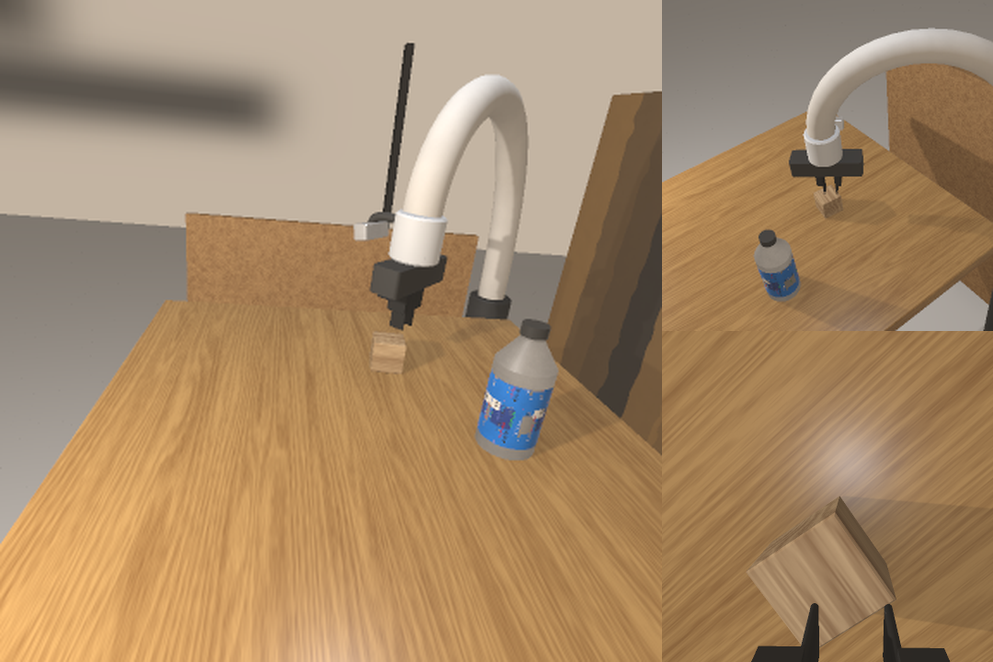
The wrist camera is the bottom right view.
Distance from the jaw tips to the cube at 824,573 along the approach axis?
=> Close to 0.020 m.
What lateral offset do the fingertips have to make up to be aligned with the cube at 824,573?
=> Close to 0.012 m left.
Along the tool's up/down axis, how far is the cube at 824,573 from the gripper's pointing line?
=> Just 0.014 m up.
